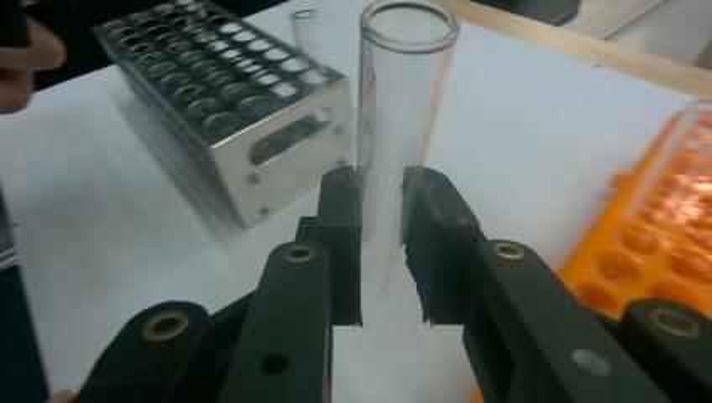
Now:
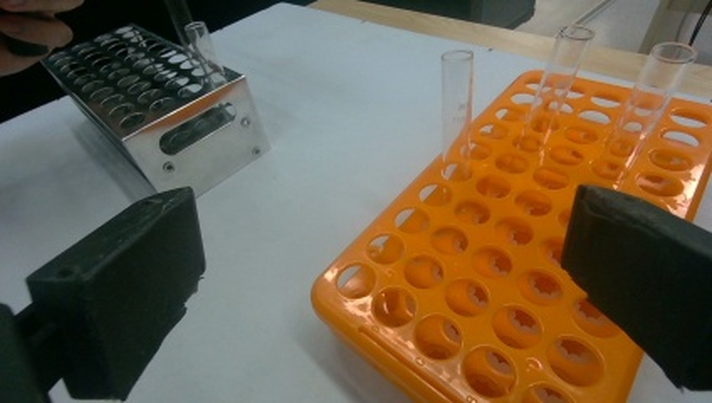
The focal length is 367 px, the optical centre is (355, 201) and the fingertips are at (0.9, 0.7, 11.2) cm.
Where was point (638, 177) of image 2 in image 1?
out of view
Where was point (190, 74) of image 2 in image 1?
[278, 68]
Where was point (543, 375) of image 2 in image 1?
out of view
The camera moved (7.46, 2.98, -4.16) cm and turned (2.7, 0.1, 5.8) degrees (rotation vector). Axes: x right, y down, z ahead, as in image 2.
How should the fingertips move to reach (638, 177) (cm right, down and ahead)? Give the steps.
Same point in image 1: out of view, so can't triangulate
Depth ≈ 19.3 cm
Right of the camera ≈ 15.1 cm
Down from the camera ≈ -1.3 cm
Offset = (right, down, depth) - fingertips = (15.1, -1.3, 19.3) - (0.9, 0.7, 11.2) = (14.2, -2.0, 8.1) cm
If I closed now, would that point be between the fingertips? no
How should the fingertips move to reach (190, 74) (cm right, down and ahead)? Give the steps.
Same point in image 1: (278, 68)
Lens distortion: small
With the camera's turn undone = (278, 68) rotated by (-2.7, -0.1, -5.8) degrees = (267, 95)
Disparity in x = 267 - 190 = 77 px
Pixels from centre = 267 - 355 = -88 px
Depth = (focal length × move right - pixels from centre × move ahead) / disparity = (367 × 7.46 - (-88) × (-4.16)) / 77 = (2737.82 - 366.08) / 77 = 2371.74 / 77 = 30.8 cm
Right of the camera ≈ -14.0 cm
Down from the camera ≈ -10.7 cm
Offset = (right, down, depth) - fingertips = (-14.0, -10.7, 30.8) - (0.9, 0.7, 11.2) = (-14.9, -11.4, 19.6) cm
If I closed now, would that point be between the fingertips? no
